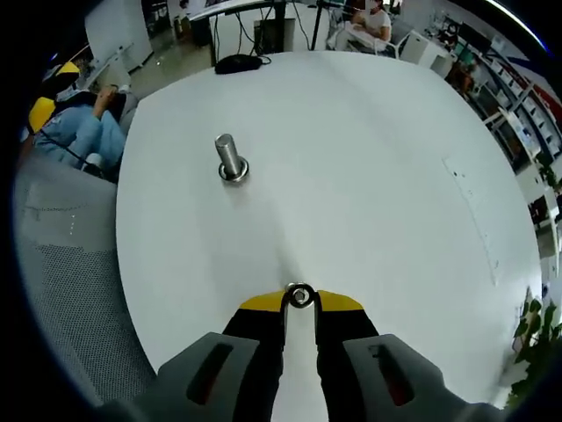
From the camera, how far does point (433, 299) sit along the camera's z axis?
0.580 feet

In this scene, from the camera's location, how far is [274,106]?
27.5 cm

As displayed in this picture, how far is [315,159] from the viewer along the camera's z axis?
0.238 m

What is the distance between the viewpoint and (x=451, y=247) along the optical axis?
0.205 metres

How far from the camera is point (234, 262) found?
184mm

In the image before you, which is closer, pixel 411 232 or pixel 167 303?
pixel 167 303

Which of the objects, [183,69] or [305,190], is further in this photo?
[183,69]

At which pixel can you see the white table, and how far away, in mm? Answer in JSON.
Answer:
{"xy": [369, 176], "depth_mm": 235}

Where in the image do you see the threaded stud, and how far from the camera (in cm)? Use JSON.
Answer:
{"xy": [230, 158], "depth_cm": 17.9}

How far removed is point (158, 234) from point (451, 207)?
1.446ft

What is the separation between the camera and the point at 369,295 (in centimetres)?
17.9

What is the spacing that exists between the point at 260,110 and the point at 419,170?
27.9 cm

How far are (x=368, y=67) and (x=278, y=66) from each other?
0.859 ft

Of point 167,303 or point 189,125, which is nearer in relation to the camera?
point 167,303

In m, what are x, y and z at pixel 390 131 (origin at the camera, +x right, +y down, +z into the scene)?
(0.168, -0.138, 0.276)

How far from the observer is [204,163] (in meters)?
0.227

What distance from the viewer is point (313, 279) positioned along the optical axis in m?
0.184

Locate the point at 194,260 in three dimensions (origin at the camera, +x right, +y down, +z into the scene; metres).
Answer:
(-0.113, 0.057, 0.180)

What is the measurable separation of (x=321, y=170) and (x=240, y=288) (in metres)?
0.171
